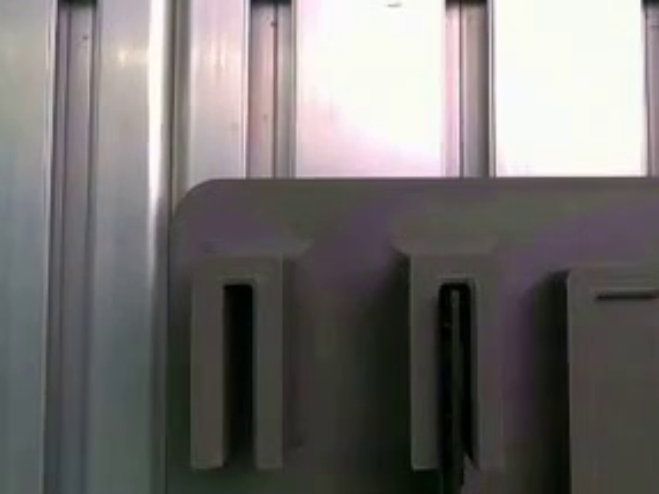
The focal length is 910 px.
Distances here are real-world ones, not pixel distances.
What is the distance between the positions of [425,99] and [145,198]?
5.7cm

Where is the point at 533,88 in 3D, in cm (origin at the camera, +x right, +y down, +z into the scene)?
(4.0, -3.1, 17.5)

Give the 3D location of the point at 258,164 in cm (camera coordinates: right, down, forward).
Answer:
(-1.4, -1.6, 17.7)

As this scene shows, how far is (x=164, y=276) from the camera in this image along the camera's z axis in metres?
0.177

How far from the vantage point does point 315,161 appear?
0.176m

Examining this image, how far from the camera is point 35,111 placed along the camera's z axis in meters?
0.177

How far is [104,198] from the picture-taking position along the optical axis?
0.176m

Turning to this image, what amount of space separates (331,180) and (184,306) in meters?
0.036

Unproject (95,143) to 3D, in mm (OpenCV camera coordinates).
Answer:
(-45, -20, 177)

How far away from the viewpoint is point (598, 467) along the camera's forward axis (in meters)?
0.162

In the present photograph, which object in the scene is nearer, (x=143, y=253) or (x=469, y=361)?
(x=469, y=361)

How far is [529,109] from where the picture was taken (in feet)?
0.575

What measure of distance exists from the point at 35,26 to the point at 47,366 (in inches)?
2.60

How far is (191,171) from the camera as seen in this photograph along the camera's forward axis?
17.6 cm

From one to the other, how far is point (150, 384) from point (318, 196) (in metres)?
0.048

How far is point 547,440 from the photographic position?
0.171 m

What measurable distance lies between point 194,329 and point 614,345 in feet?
0.242

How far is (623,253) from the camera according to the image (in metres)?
0.169

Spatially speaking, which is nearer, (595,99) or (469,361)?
(469,361)

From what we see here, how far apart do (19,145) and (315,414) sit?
77 mm
